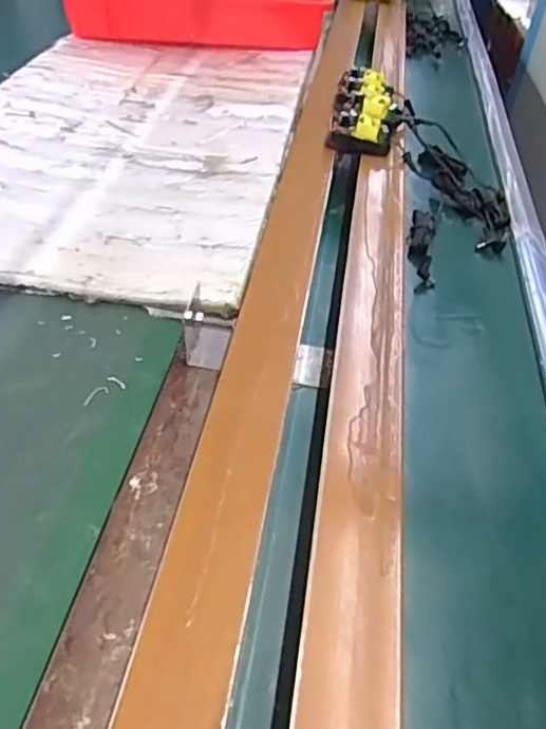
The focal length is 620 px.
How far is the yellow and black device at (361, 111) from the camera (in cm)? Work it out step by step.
Endpoints: (366, 67), (366, 155)
True size ≈ 10.6 cm
Apparent size = 155 - 67 = 88 px
Distance from the camera = focal length × true size / apparent size = 620 × 10.6 / 88 = 74.7 cm
